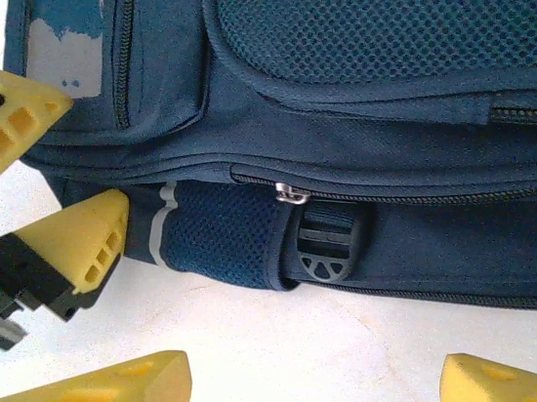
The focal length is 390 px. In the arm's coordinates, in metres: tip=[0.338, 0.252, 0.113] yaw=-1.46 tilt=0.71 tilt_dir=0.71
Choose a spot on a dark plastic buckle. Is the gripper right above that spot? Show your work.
Dark plastic buckle: at (322, 252)
Spot straight below the gripper: (402, 325)
Offset right in the image ~ -0.031 m
Offset up in the image ~ 0.034 m
Image right, in the arm's axes = (cos(yaw), sin(yaw)) = (cos(-1.46), sin(-1.46)) = (0.111, -0.994)
Image up, in the arm's axes = (-sin(yaw), cos(yaw)) = (0.994, 0.111)
Move = offset right * image right + offset up * image up = -0.031 * (0.111, -0.994) + 0.034 * (0.994, 0.111) = (0.030, 0.035) m
New position = tip + move = (0.338, 0.252) + (0.030, 0.035) = (0.368, 0.287) m
Distance to move = sqrt(0.030**2 + 0.035**2) = 0.046 m
Lined up (within 0.02 m)? 0.046 >= 0.02, so no
